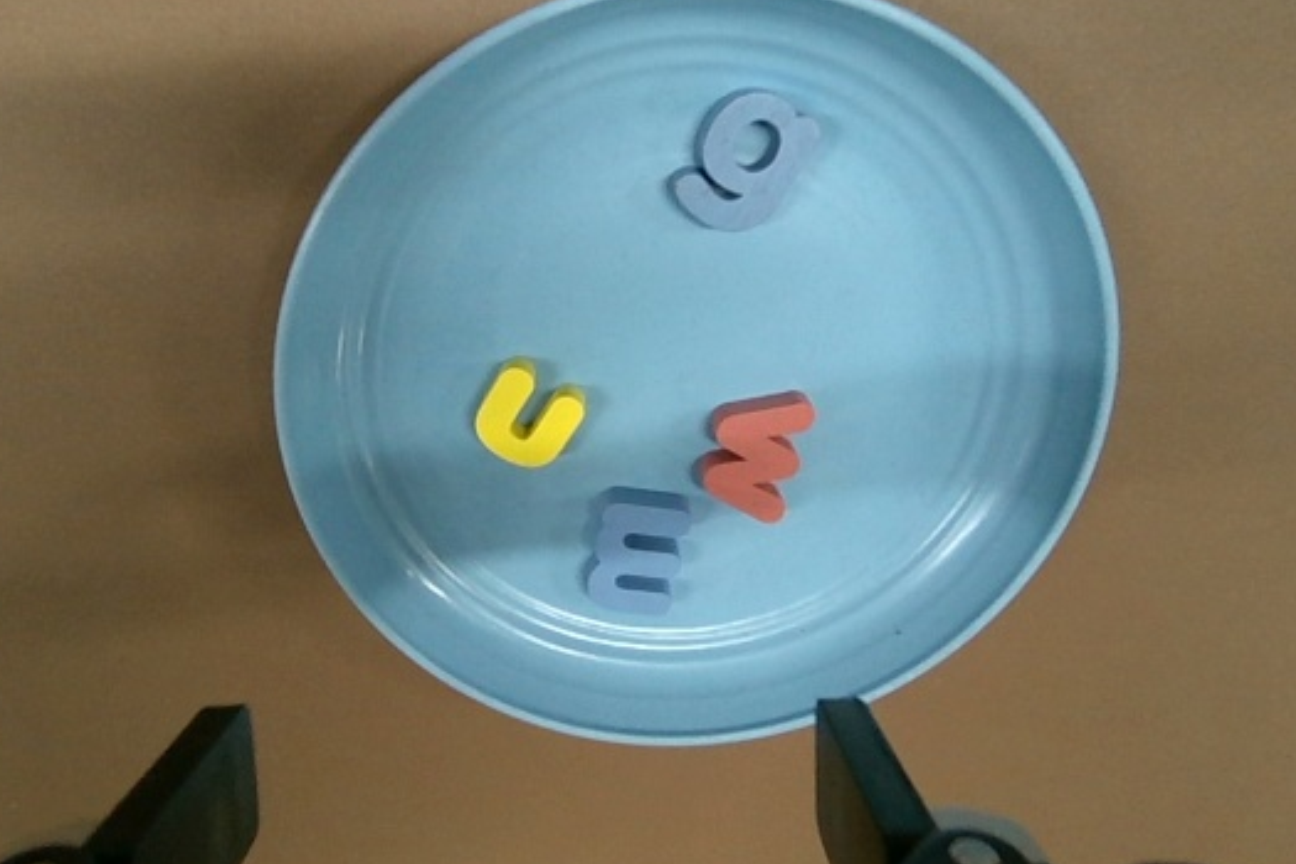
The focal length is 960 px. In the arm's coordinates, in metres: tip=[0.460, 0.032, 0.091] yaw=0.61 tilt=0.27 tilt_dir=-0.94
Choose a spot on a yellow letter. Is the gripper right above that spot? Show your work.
Yellow letter: at (507, 420)
Going straight down, the gripper lands at: (551, 460)
Gap right in the picture: about -0.010 m
Gap up in the picture: about 0.015 m
Picture right, in the arm's axes = (cos(yaw), sin(yaw)) = (cos(0.61), sin(0.61)) = (0.820, 0.573)
Picture up, in the arm's axes = (-sin(yaw), cos(yaw)) = (-0.573, 0.820)
Move = gap right * picture right + gap up * picture up = -0.010 * (0.820, 0.573) + 0.015 * (-0.573, 0.820) = (-0.017, 0.007) m
Target = tip + move = (0.460, 0.032) + (-0.017, 0.007) = (0.443, 0.039) m
Length of the move = sqrt((-0.017)^2 + 0.007^2) = 0.018 m
Lined up (within 0.02 m)? 0.018 < 0.02, so yes
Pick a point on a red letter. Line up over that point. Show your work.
Red letter: at (756, 452)
Going straight down, the gripper lands at: (551, 460)
Gap right in the picture: about 0.053 m
Gap up in the picture: about 0.004 m
Picture right, in the arm's axes = (cos(yaw), sin(yaw)) = (cos(0.61), sin(0.61)) = (0.820, 0.573)
Picture up, in the arm's axes = (-sin(yaw), cos(yaw)) = (-0.573, 0.820)
Move = gap right * picture right + gap up * picture up = 0.053 * (0.820, 0.573) + 0.004 * (-0.573, 0.820) = (0.041, 0.034) m
Target = tip + move = (0.460, 0.032) + (0.041, 0.034) = (0.501, 0.066) m
Length of the move = sqrt(0.041^2 + 0.034^2) = 0.053 m
Lined up before the move (within 0.02 m)? 0.053 >= 0.02, so no
